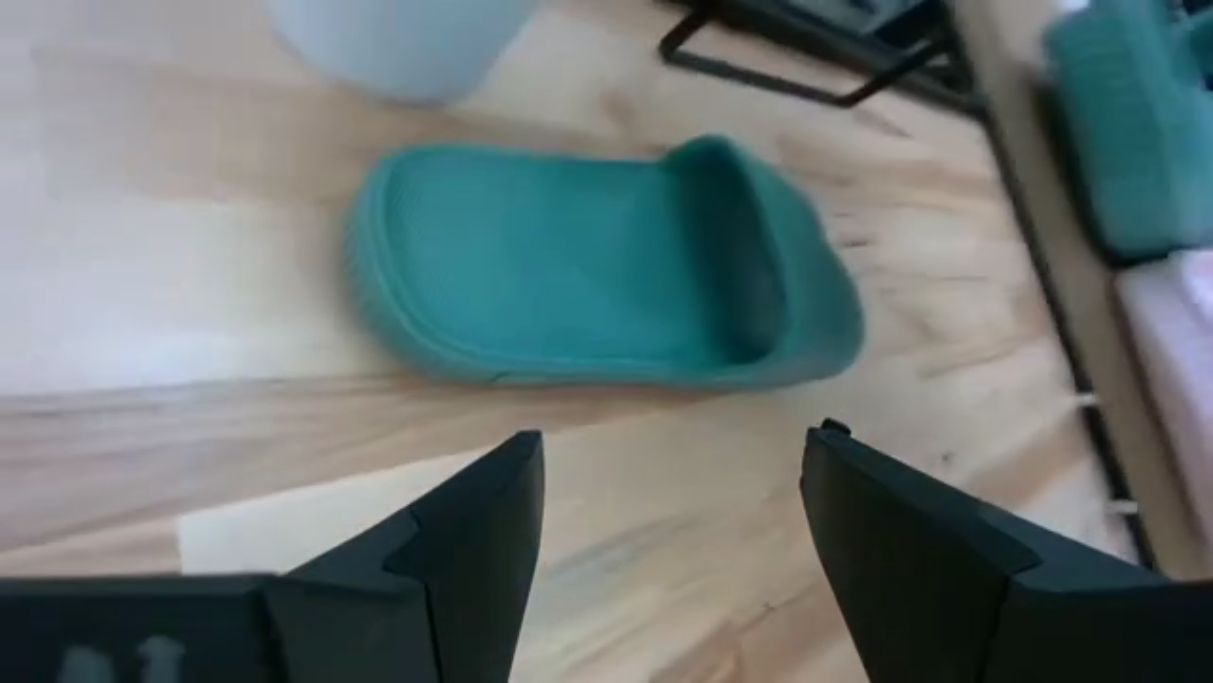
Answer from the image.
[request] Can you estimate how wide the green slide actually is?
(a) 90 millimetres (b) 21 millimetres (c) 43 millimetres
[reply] (a)
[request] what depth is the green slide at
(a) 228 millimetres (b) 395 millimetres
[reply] (a)
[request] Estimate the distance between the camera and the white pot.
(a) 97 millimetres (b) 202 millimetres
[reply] (b)
